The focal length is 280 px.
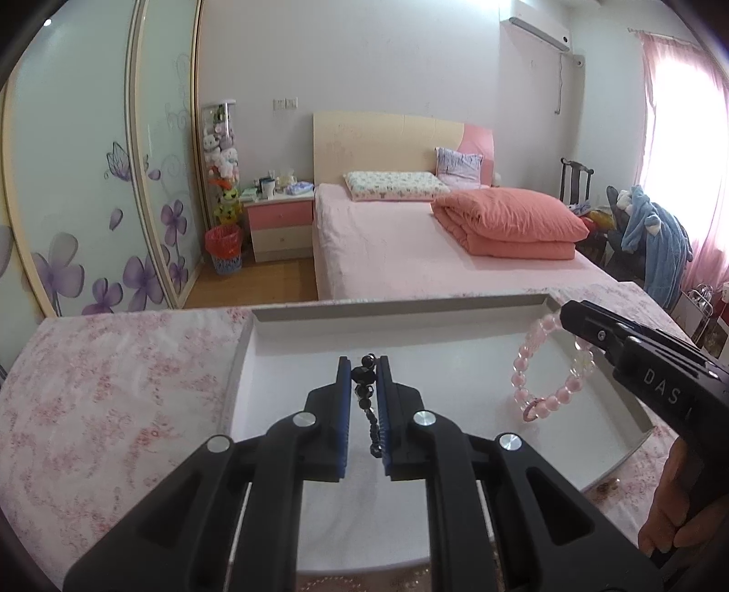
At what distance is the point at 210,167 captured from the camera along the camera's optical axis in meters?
1.552

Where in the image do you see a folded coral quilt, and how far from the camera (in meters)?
(510, 223), 1.004 meters

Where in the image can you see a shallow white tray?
[592,449]

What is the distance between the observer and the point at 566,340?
0.241 m

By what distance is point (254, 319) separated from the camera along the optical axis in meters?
0.237

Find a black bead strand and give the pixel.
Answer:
(367, 396)

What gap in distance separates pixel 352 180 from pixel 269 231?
639 millimetres

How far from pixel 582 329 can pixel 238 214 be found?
78.37 inches

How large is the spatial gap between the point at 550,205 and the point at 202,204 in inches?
88.33

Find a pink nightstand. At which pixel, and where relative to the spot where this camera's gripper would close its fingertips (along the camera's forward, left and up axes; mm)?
(279, 223), offset (1603, 547, 515)

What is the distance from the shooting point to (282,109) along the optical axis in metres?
1.605

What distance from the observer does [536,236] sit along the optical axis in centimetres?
102.4

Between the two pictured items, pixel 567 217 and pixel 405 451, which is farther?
pixel 567 217

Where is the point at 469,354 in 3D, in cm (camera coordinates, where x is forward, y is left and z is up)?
(24.2, -9.8, -5.3)

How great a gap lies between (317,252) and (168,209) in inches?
37.02

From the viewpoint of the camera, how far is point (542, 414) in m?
0.162

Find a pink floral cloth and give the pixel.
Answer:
(114, 410)

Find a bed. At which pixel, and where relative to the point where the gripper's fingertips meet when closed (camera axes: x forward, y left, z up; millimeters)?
(410,255), offset (949, -186, 197)

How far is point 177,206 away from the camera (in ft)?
4.580

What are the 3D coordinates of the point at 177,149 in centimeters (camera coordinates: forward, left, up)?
(129.1, 117.0, 93.3)

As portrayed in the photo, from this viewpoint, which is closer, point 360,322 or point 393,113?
point 360,322

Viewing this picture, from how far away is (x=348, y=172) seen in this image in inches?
74.33

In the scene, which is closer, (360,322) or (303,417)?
(303,417)
